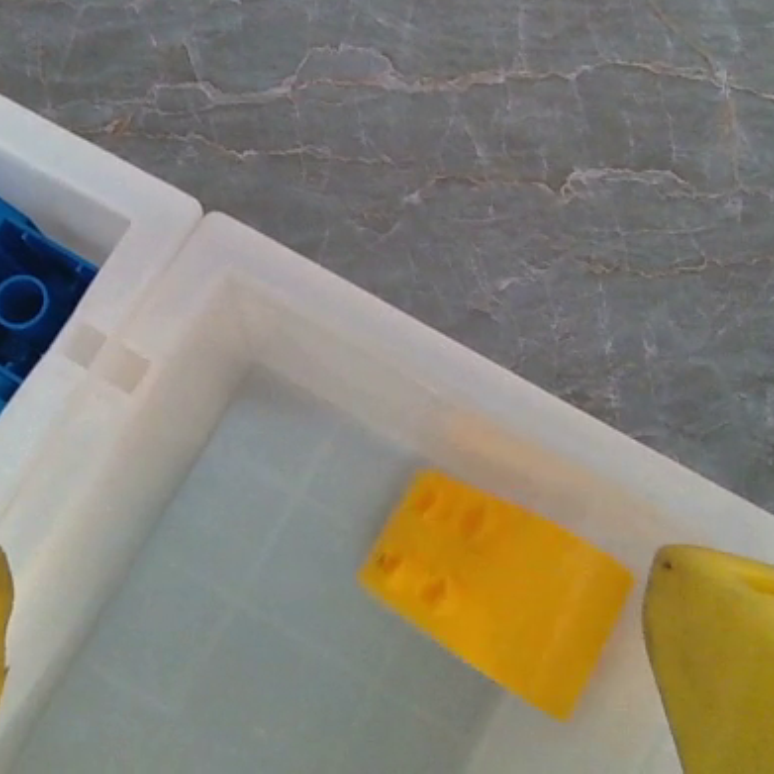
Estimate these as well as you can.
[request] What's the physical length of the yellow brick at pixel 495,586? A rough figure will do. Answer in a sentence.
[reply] The longest measurement of the yellow brick at pixel 495,586 is around 5cm.
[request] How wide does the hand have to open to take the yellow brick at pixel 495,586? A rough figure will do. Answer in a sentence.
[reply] In reality, the yellow brick at pixel 495,586 is 4cm wide.
